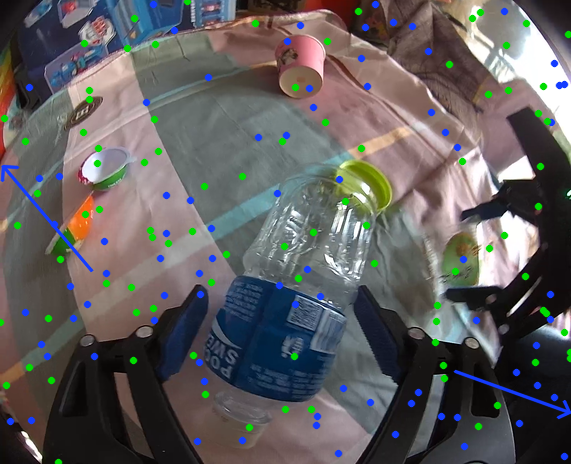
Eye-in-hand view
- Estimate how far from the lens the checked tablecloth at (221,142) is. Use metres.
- 0.191 metres.
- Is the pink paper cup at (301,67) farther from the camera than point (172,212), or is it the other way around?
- The pink paper cup at (301,67).
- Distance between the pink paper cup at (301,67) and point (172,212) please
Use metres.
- 0.206 metres.
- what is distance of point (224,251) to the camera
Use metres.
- 0.150 metres.
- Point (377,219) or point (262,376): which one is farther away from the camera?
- Point (377,219).
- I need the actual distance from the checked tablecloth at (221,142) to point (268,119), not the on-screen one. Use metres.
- 0.060 metres.
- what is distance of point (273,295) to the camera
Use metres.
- 0.085 metres.
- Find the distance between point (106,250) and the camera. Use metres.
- 0.136 metres.
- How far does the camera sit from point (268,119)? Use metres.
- 0.212 metres.
